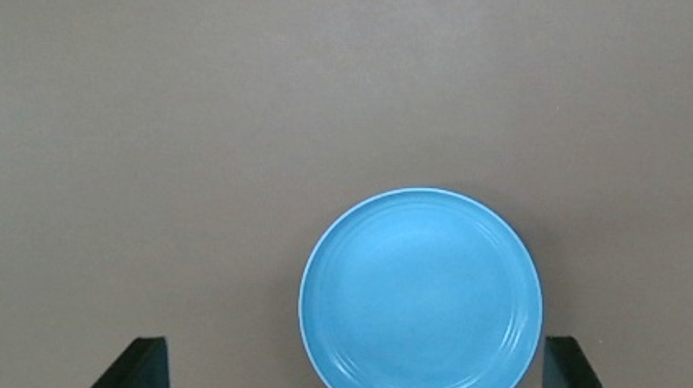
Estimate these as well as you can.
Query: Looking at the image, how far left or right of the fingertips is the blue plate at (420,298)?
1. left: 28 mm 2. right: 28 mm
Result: 2.
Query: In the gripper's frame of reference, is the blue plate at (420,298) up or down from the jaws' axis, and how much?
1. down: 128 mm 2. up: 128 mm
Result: 1.
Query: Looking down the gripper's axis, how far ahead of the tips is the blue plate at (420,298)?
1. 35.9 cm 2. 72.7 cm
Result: 1.
